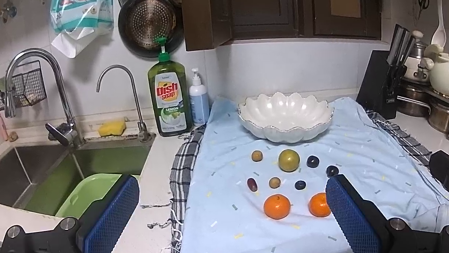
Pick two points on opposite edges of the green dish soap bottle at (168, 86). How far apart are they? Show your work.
True size ≈ 29.5 cm
Edges: (161, 37), (175, 135)
Apparent size = √((175 − 161)² + (135 − 37)²) = 99 px
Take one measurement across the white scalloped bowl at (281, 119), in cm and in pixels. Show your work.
True size ≈ 27.3 cm
Edges: (238, 115), (331, 120)
Apparent size = √((331 − 238)² + (120 − 115)²) = 93 px
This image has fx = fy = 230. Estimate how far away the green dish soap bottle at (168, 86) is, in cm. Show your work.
Depth = focal length × true size / apparent size = 230 × 29.5 / 99 = 68.5 cm
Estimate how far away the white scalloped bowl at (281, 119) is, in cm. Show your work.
Depth = focal length × true size / apparent size = 230 × 27.3 / 93 = 67.5 cm
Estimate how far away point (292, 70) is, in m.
0.773
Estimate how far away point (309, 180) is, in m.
0.447
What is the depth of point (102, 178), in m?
0.675
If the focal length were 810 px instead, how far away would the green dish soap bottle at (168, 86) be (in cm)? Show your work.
Depth = focal length × true size / apparent size = 810 × 29.5 / 99 = 241.4 cm
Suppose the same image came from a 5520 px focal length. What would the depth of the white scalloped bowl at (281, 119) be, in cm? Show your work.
Depth = focal length × true size / apparent size = 5520 × 27.3 / 93 = 1620.4 cm
